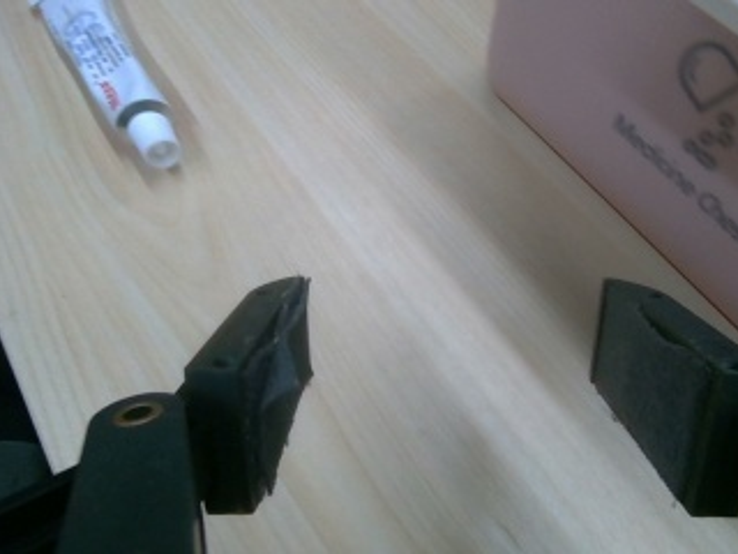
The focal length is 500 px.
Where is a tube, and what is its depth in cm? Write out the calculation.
Position in the image: (109, 77)
Endpoints: (89, 93), (139, 61)
Size in the image = sqrt((139 - 89)^2 + (93 - 61)^2) = 59 px
True size ≈ 2.3 cm
Depth = focal length * true size / size in the image = 500 * 2.3 / 59 = 19.5 cm
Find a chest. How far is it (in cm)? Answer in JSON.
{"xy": [727, 174], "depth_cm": 14.4}
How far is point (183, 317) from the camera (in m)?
0.165
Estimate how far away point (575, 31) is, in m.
0.165
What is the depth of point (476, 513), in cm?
14.1
